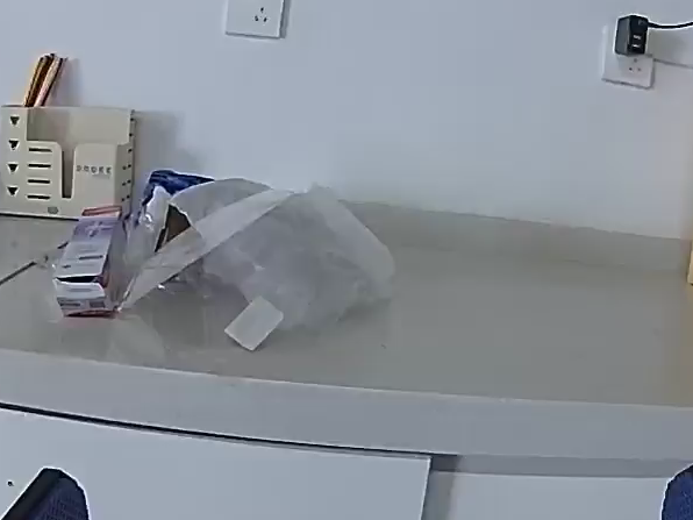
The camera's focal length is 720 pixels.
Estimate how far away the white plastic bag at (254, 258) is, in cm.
76.0
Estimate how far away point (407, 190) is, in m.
1.12
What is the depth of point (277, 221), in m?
0.71
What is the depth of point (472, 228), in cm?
113.0
